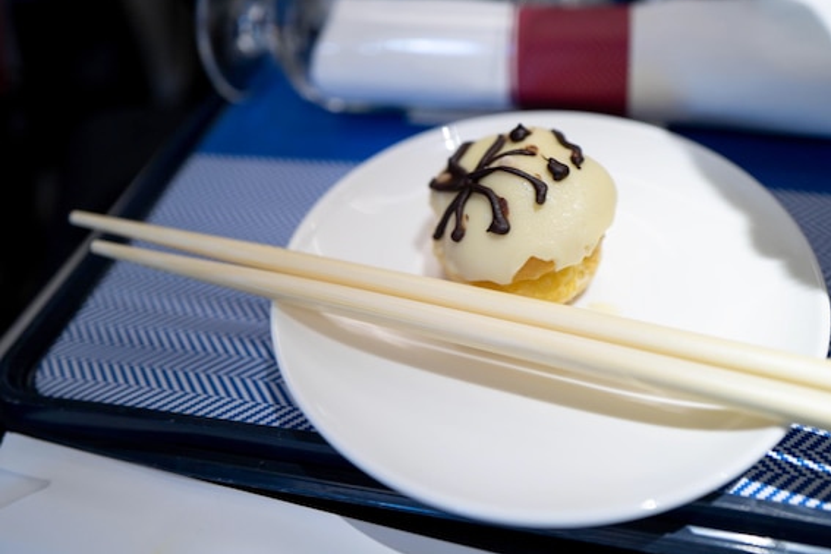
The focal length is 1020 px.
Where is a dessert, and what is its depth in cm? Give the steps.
Position in the image: (522, 214)
Opposite edges: (431, 204), (610, 223)
Span in the image = √((610 - 431)² + (223 - 204)²) = 180 px
Real span ≈ 4.3 cm
Distance = focal length · real span / span in the image = 1020 · 4.3 / 180 = 24.4 cm
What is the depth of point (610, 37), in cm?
33.0
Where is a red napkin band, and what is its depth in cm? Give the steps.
Position in the image: (572, 57)
Opposite edges: (516, 56), (626, 60)
Span in the image = √((626 - 516)² + (60 - 56)²) = 110 px
Real span ≈ 3.6 cm
Distance = focal length · real span / span in the image = 1020 · 3.6 / 110 = 33.4 cm
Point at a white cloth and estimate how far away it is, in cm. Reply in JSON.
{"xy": [664, 59], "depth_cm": 32.2}
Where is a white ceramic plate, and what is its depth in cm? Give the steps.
Position in the image: (541, 419)
Opposite edges: (290, 389), (822, 283)
Span in the image = √((822 - 290)² + (389 - 283)²) = 542 px
Real span ≈ 12.5 cm
Distance = focal length · real span / span in the image = 1020 · 12.5 / 542 = 23.5 cm
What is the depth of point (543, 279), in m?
0.249
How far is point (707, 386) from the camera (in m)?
0.211
